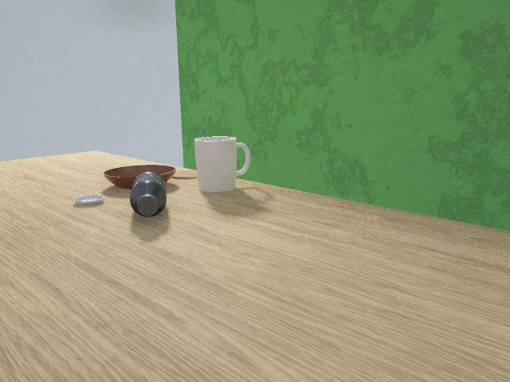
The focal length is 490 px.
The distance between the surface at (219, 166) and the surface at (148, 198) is 9 inches.
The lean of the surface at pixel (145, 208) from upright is 0°.
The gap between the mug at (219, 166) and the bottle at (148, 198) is 4 inches.
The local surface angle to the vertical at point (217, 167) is 2°.
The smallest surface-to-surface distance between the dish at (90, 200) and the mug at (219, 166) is 7 inches.
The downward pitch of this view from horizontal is 12°.
